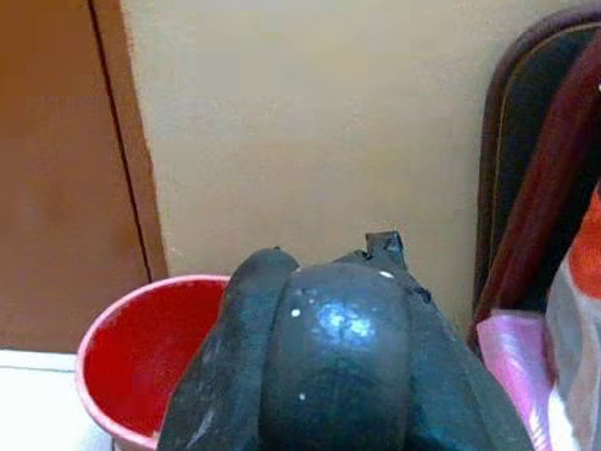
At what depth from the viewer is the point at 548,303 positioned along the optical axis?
59.5 cm

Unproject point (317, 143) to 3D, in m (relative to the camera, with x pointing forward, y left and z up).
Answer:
(0.692, -0.021, 0.103)

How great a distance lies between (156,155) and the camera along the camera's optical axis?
72.8 cm

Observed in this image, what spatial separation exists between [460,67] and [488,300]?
0.281 meters

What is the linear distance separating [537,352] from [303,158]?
35.6 cm

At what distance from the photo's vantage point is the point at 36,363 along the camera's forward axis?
0.968m

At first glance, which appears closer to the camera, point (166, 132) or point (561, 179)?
point (561, 179)

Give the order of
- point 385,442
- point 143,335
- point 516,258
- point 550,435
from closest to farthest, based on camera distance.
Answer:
point 385,442 → point 550,435 → point 516,258 → point 143,335

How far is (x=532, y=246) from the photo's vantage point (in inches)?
23.73

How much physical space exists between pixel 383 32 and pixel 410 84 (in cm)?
6.8

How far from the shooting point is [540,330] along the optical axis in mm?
613

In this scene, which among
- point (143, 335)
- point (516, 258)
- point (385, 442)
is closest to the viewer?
point (385, 442)

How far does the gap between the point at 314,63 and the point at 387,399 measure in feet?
2.000

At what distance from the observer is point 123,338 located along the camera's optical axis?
0.729 meters

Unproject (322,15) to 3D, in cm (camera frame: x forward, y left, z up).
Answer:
(59.9, -2.4, 22.9)

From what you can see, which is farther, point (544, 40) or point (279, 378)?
point (544, 40)

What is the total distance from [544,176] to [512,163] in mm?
58

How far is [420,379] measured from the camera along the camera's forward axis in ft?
0.208

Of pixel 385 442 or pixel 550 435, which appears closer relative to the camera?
pixel 385 442

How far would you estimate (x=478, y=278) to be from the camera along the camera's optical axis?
72.4cm

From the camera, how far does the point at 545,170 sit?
1.813 ft

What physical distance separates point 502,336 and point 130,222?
529mm

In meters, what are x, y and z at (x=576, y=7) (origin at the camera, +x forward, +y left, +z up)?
(0.545, -0.269, 0.213)
